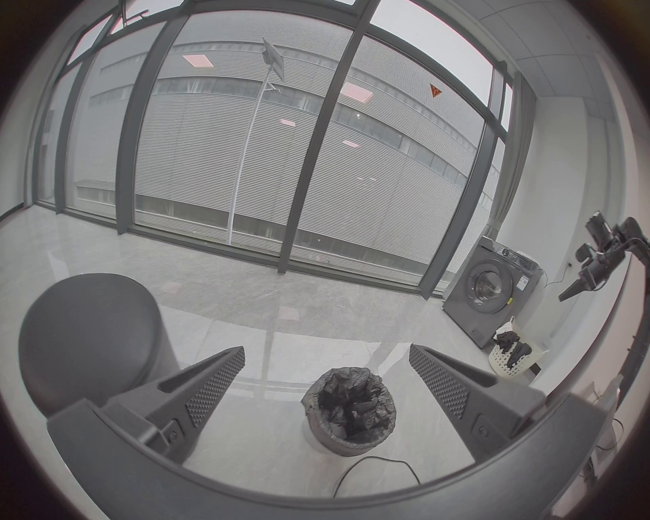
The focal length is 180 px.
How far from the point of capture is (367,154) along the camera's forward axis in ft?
3.751

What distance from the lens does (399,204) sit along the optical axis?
1.355m

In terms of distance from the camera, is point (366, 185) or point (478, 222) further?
point (478, 222)

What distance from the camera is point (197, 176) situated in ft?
3.306

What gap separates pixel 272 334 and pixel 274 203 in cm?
86.6

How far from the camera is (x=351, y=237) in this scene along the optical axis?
1428mm

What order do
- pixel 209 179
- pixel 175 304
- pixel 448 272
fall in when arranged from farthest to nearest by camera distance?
pixel 448 272, pixel 209 179, pixel 175 304

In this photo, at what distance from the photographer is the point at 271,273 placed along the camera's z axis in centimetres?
127.5

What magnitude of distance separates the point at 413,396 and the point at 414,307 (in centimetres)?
91.7

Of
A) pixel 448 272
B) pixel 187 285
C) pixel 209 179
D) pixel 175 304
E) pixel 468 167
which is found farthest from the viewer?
pixel 448 272

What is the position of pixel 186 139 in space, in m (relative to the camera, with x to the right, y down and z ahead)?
(-0.962, -0.853, 0.871)

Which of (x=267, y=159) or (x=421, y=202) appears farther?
(x=421, y=202)

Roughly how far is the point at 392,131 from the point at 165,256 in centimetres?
188.3

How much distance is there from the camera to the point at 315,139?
3.203 ft

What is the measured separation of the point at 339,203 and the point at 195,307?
1151 millimetres

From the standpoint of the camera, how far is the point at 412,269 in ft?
5.495

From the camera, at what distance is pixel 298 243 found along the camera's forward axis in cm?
139.4

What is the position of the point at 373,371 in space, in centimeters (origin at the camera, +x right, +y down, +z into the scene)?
(23.8, 53.1, 74.9)

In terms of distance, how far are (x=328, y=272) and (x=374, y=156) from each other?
98.3 centimetres

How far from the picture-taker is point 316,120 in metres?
0.970

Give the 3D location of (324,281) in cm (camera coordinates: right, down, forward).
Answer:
(0.4, 16.1, 139.8)

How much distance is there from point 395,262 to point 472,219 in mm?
932
